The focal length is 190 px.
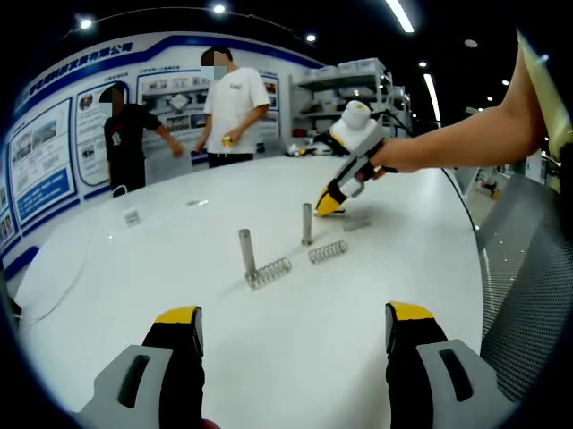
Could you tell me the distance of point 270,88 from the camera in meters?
2.308

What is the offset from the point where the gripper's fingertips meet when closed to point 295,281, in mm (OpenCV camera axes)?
(2, 9, 84)

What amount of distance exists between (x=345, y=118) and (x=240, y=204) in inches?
11.55

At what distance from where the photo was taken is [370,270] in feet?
0.678

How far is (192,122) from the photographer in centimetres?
178.3

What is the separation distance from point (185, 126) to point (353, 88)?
2.416 meters

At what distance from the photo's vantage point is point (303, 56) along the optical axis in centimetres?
244.2

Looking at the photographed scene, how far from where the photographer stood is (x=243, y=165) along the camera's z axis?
0.997 metres

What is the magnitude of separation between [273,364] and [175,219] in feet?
1.189

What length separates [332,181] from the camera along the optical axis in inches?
13.14

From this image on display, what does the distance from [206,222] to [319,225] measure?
212 millimetres

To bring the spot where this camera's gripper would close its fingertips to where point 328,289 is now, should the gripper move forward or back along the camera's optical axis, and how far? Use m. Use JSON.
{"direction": "forward", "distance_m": 0.071}

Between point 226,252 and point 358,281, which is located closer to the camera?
point 358,281

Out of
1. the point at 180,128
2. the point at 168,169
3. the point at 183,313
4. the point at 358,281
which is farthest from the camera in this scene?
the point at 180,128

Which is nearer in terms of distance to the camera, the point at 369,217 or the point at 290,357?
the point at 290,357

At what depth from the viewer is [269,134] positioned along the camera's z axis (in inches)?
102.24

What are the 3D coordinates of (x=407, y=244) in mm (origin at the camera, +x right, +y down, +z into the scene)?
(179, 38, 249)

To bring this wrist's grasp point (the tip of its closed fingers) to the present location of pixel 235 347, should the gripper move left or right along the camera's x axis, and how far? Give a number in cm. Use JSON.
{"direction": "left", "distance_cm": 4.8}

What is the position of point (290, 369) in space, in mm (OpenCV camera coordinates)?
(0, 111, 108)

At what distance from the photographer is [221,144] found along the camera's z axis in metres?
1.182

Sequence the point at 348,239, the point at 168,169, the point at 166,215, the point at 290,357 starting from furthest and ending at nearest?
1. the point at 168,169
2. the point at 166,215
3. the point at 348,239
4. the point at 290,357

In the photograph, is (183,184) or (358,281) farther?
(183,184)

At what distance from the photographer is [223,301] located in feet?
0.562

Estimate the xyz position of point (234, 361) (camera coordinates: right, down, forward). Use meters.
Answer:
(-0.044, 0.110, 0.112)

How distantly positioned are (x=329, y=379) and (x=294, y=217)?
0.923 ft

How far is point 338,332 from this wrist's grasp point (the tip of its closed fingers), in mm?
57

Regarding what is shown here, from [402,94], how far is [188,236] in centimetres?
362.7
